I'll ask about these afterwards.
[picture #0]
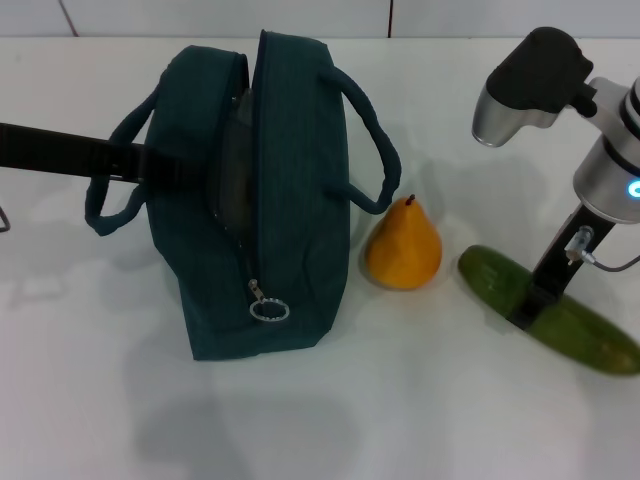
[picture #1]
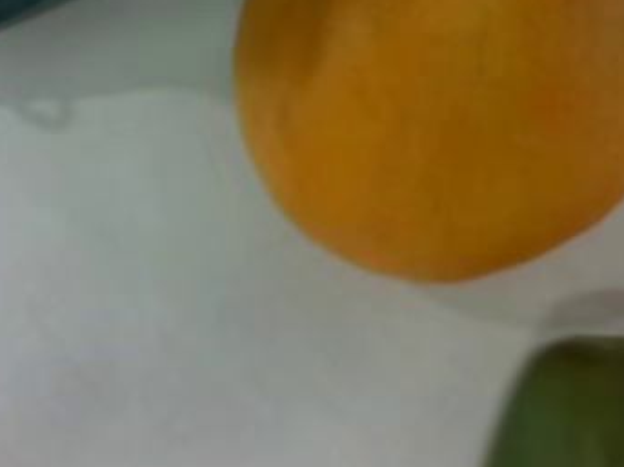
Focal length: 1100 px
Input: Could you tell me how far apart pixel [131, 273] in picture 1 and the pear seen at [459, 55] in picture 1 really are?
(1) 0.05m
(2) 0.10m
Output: (2)
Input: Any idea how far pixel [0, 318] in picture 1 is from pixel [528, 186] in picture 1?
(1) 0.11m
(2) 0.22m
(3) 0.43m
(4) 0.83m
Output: (1)
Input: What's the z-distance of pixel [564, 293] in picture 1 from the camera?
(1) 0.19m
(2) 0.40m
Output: (1)
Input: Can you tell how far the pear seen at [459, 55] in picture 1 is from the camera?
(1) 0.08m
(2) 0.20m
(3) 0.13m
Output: (3)
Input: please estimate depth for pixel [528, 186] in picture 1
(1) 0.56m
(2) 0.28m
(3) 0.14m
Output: (3)
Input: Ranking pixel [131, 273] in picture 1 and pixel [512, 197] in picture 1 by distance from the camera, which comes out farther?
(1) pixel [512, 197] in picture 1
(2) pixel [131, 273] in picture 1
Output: (2)
